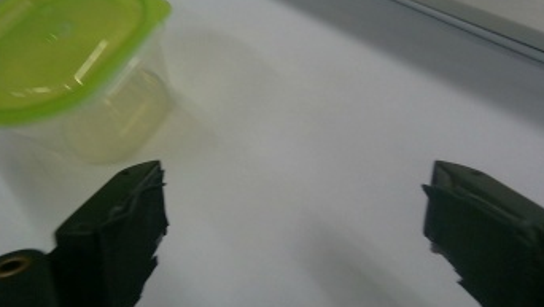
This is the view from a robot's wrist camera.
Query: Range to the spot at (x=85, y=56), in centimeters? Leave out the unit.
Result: 15.1
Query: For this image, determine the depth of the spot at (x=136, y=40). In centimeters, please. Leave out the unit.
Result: 15.0
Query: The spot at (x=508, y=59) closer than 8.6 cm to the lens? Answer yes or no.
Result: No.
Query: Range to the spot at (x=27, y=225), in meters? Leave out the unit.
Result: 0.178
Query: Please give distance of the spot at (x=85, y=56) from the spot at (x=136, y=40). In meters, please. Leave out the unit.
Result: 0.024
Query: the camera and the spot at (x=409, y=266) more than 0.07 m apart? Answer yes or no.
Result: Yes.
